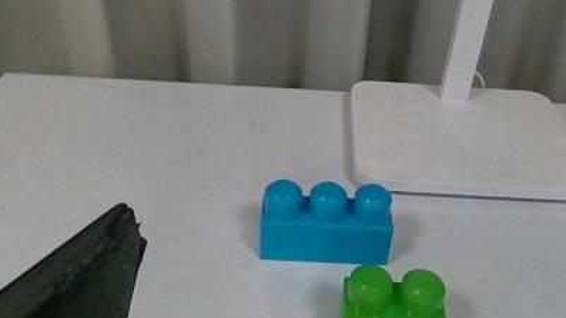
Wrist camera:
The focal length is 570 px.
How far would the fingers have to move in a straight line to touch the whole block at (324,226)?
308 millimeters

